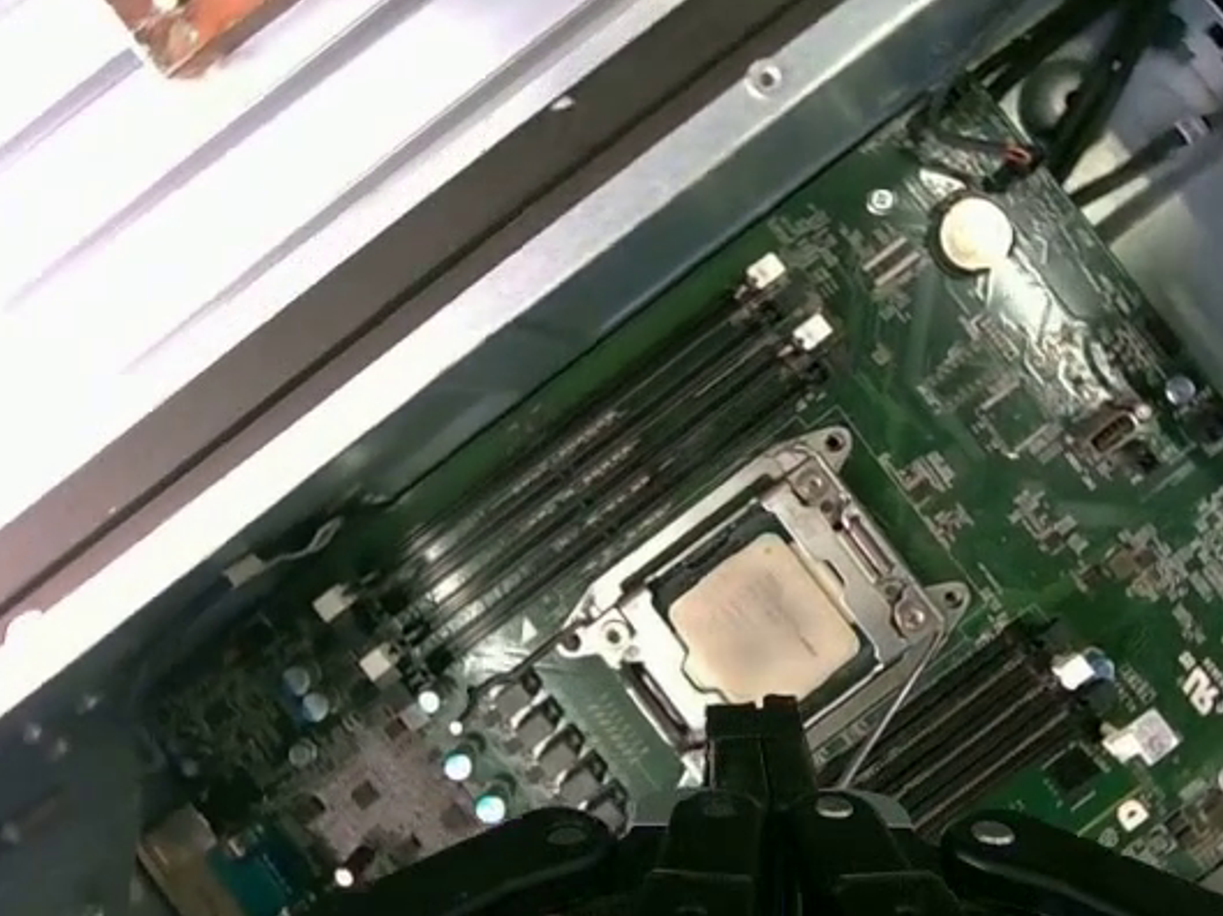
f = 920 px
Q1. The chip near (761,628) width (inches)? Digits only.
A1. 1.7

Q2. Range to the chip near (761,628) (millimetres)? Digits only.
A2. 253

